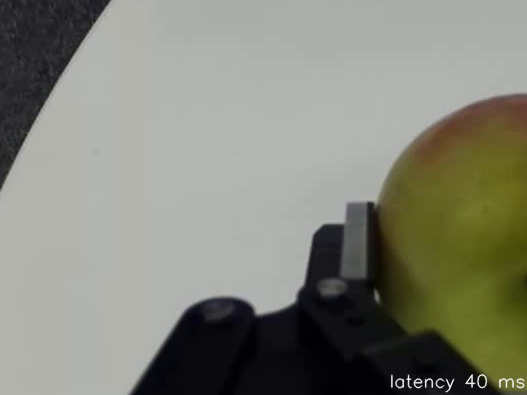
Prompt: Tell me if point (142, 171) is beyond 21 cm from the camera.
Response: yep

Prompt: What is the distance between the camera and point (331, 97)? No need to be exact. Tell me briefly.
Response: 29 cm from the camera.

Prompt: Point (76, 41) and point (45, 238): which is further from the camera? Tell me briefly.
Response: Point (76, 41), by depth.

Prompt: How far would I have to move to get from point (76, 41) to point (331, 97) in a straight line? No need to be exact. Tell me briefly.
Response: Straight line: 99 cm.

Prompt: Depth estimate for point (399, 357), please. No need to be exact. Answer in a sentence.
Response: It's roughly 10 cm from the lens.

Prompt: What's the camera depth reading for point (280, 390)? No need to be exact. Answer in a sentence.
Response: It's about 12 cm away.

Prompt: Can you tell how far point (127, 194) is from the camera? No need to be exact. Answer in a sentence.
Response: The depth is 34 cm.

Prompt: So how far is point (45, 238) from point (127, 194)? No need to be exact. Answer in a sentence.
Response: I'd say 5 cm.

